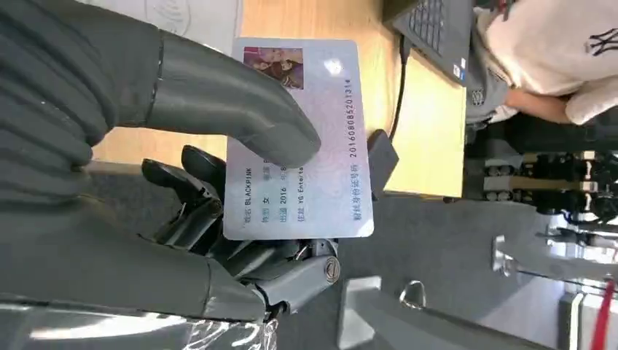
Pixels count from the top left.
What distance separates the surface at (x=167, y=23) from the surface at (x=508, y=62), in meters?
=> About 0.868 m, straight-line.
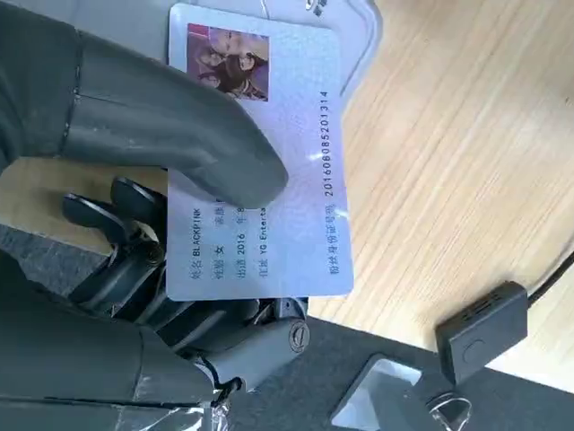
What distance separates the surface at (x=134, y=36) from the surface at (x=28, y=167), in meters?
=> About 0.061 m, straight-line.
